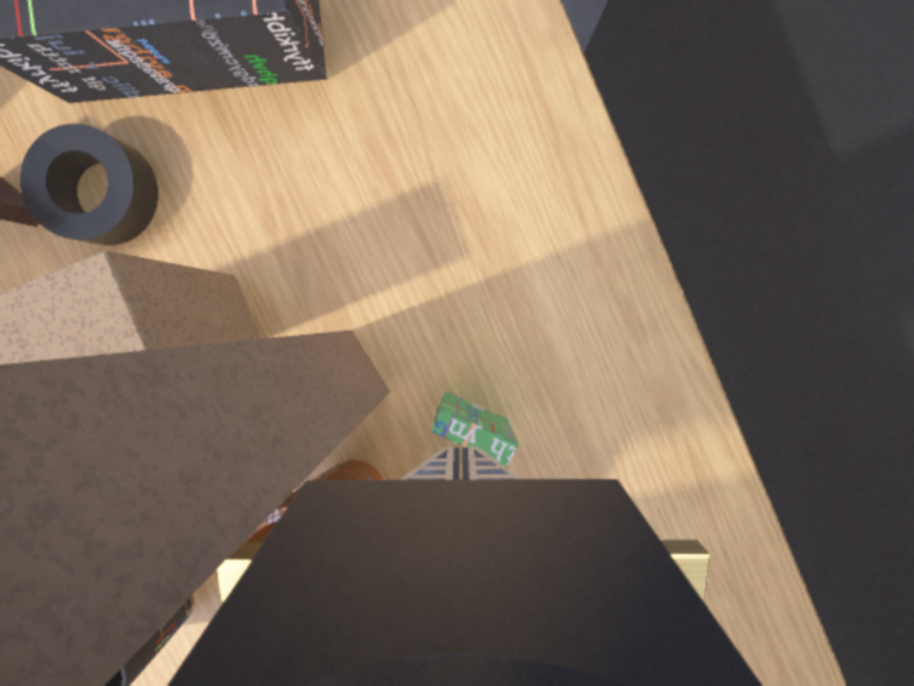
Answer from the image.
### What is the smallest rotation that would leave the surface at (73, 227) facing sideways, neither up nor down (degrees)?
90

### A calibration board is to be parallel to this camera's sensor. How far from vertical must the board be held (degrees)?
87

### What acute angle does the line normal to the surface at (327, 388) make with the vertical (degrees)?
90

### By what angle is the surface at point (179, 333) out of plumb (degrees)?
0

